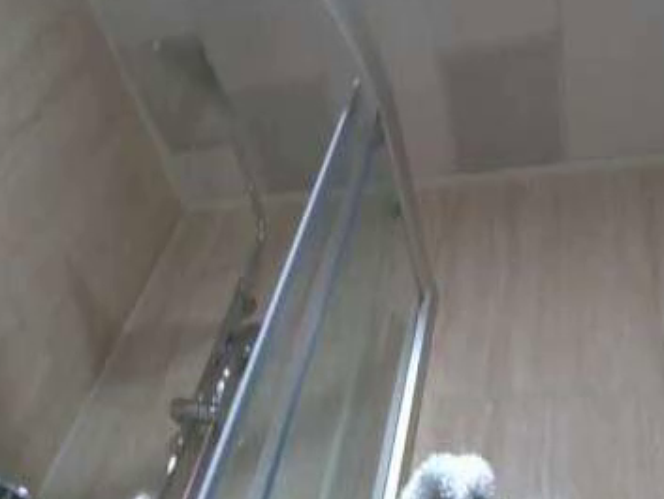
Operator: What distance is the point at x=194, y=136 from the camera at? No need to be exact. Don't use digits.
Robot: One hundred fifty-two centimetres.
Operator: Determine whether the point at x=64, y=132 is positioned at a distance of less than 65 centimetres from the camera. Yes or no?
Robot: No.
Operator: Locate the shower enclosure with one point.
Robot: x=315, y=81
